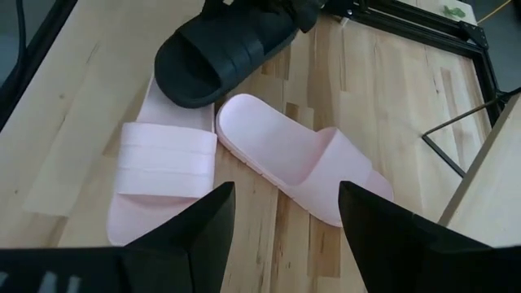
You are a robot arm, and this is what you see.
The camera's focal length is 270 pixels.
The textured pink strap seen at (167, 153): which way does the slanted pink slide seen at (304, 159) have to move to get there, right or left?

Left

Determine whether the black slide seen at (223, 44) must be displaced right or left in the image frame to align with the gripper.

Right

In the image, is the black slide seen at (223, 44) up or down from the slanted pink slide seen at (304, 159)?

Up

Compared with the black slide seen at (223, 44), is the textured pink strap seen at (167, 153) down or up in the picture?

Down

